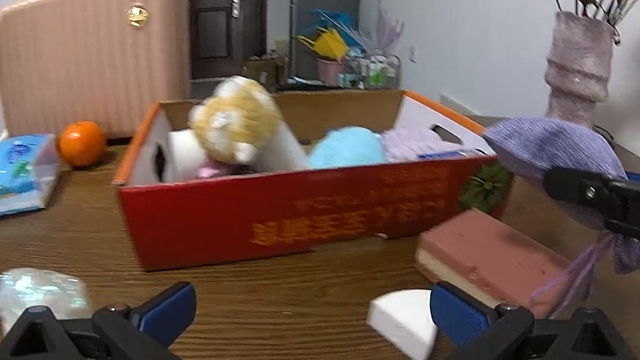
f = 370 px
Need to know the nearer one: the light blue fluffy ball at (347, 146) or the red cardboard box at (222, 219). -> The red cardboard box is in front.
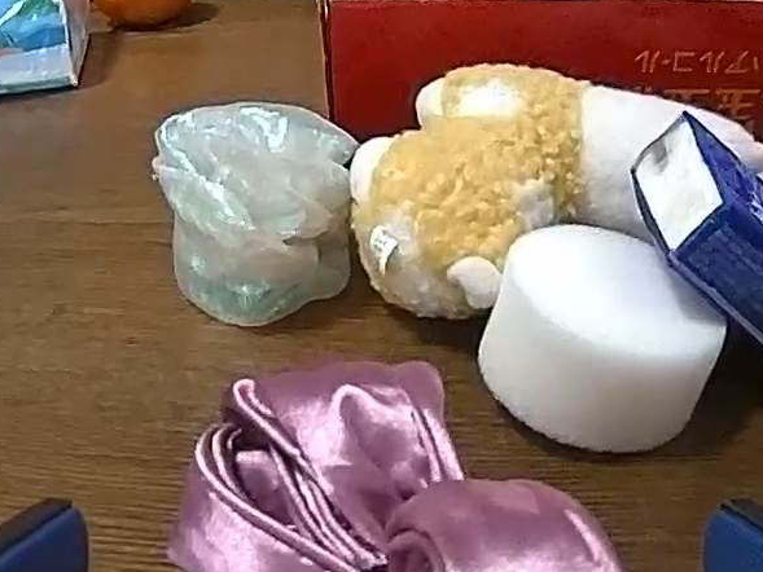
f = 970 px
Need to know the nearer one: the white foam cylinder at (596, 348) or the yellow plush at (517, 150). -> The white foam cylinder is in front.
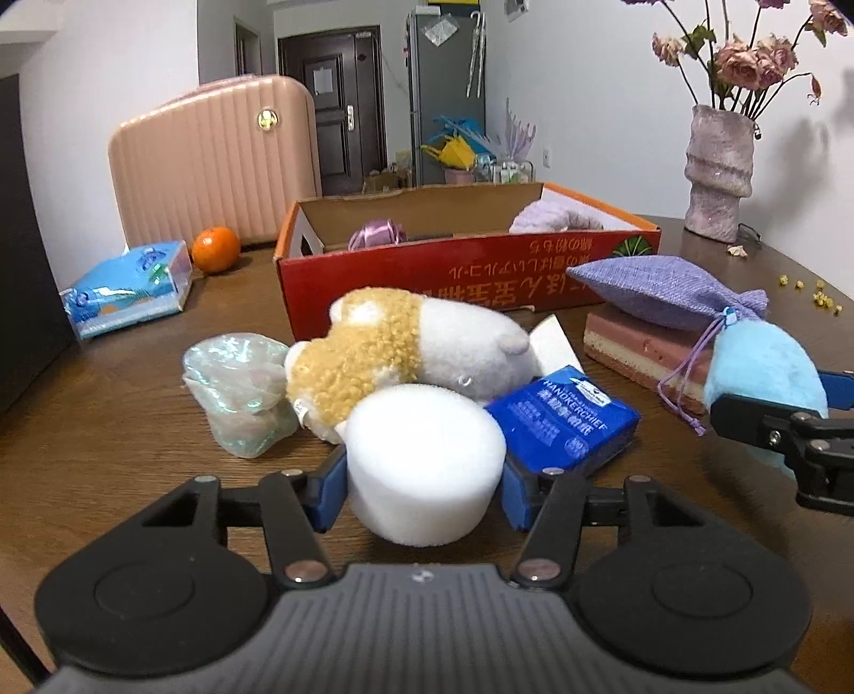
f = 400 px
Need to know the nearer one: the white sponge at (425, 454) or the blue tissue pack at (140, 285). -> The white sponge is in front.
